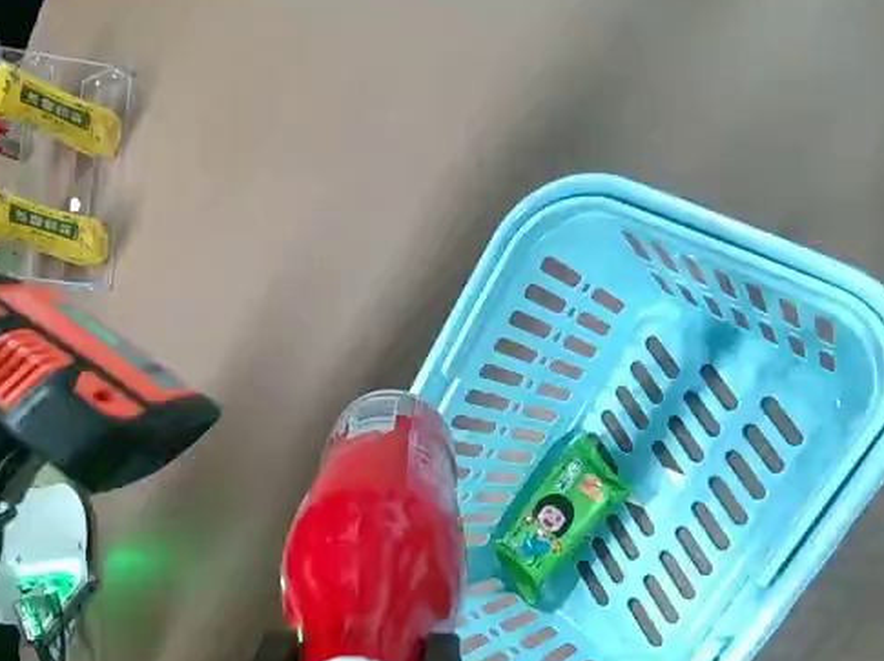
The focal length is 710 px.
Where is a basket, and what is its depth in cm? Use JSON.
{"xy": [746, 374], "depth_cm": 49.3}
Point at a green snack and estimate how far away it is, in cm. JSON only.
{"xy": [578, 488], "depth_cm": 52.8}
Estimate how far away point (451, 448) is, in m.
0.24
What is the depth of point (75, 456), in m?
0.21
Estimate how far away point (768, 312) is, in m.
0.40
